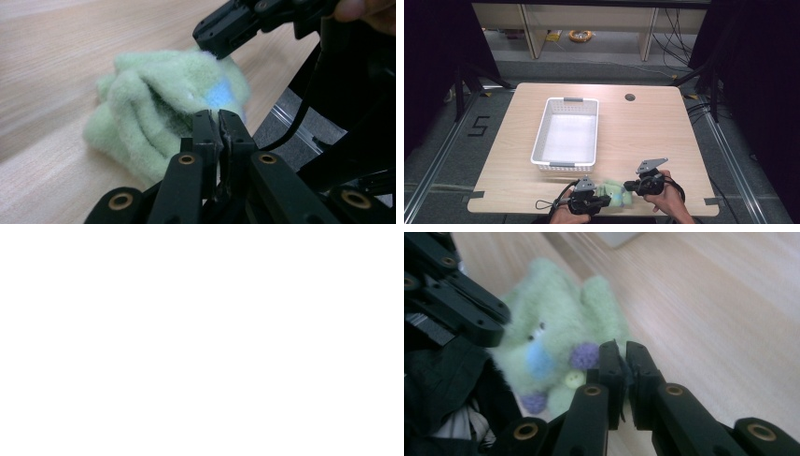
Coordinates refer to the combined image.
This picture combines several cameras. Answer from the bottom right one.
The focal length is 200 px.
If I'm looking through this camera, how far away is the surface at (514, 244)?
23.0 cm
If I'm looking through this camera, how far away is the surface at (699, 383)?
13.0 cm
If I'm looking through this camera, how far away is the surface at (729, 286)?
15.2 cm
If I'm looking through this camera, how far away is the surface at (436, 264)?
11.7 cm
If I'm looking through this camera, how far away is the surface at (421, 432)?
20.9 cm
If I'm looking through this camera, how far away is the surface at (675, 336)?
14.6 cm
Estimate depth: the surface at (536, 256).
21.4 cm
